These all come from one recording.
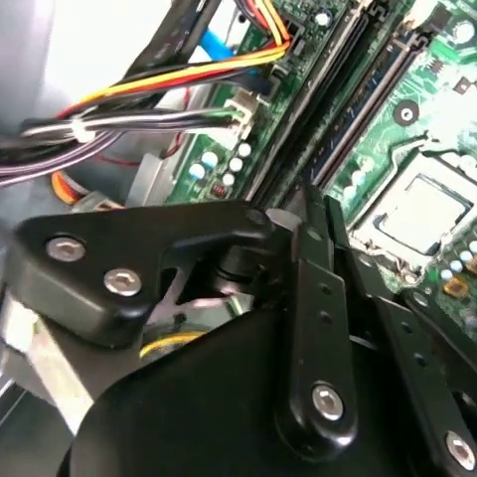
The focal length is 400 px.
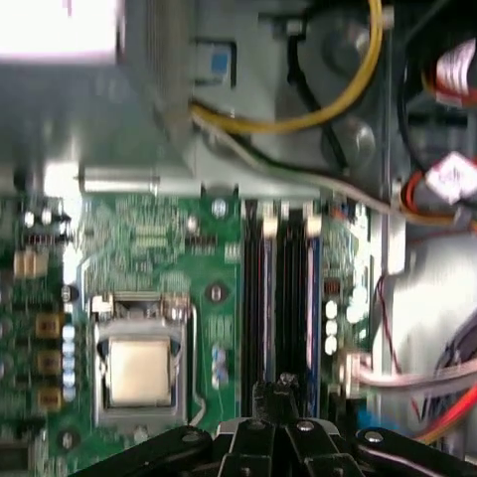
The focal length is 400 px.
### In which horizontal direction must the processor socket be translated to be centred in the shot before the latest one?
left

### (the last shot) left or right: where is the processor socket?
left

